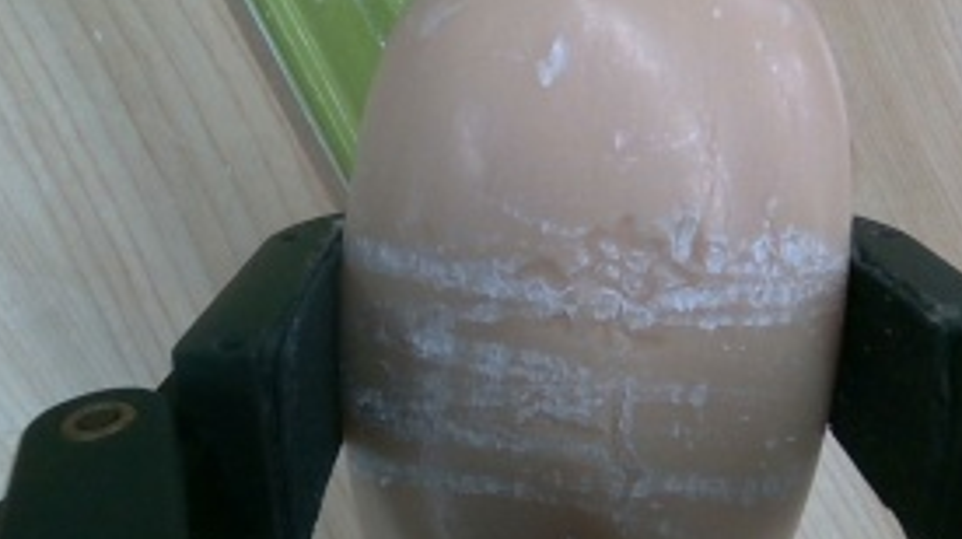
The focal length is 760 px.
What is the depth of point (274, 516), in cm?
7.0
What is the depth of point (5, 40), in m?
0.168
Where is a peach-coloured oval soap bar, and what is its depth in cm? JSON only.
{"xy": [596, 236], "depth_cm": 7.4}
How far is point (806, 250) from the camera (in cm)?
7.9
